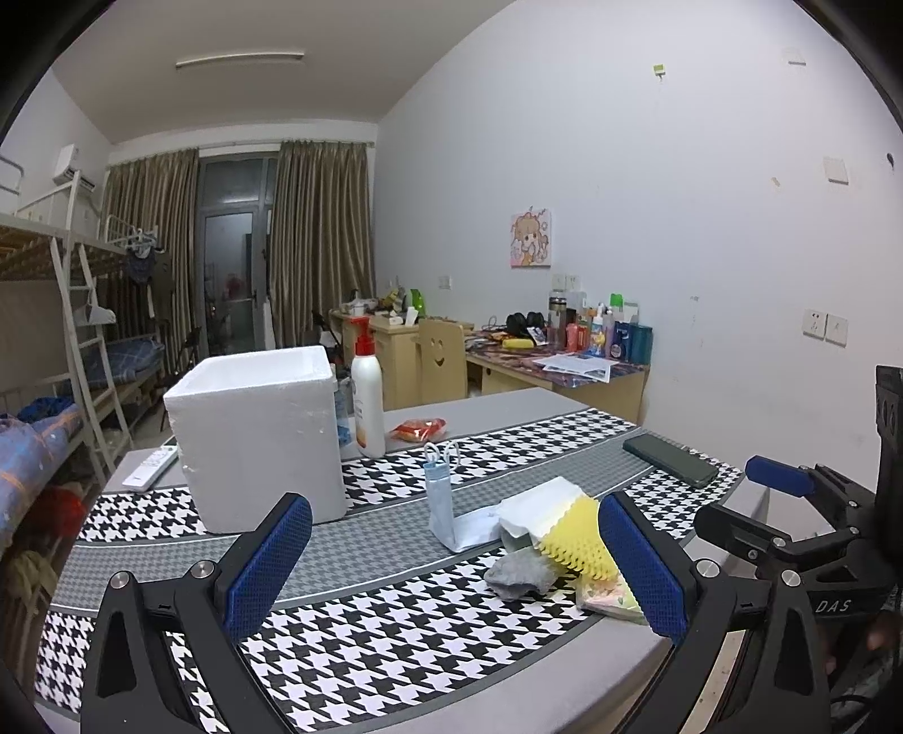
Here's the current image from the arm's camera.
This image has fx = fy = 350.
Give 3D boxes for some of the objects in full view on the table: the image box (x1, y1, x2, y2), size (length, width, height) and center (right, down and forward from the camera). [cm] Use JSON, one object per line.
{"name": "gray cloth", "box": [484, 547, 567, 601], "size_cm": [5.2, 4.7, 3.4], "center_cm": [5.9, 17.1, 24.0]}

